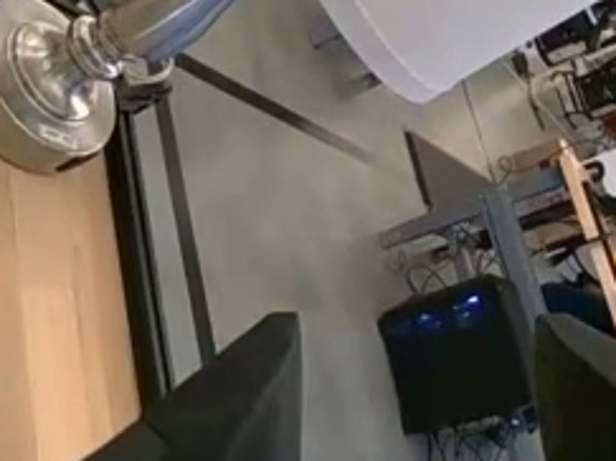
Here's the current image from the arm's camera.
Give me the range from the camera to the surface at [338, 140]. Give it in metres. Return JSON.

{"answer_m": 3.46}

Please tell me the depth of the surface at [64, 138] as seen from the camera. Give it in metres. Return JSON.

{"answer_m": 0.57}

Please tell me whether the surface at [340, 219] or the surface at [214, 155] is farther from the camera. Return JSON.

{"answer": "surface at [340, 219]"}

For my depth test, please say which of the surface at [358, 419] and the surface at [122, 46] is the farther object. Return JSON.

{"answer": "surface at [358, 419]"}

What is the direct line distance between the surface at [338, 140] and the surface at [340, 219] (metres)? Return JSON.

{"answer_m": 0.41}

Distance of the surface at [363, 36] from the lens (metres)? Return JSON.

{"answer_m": 0.43}

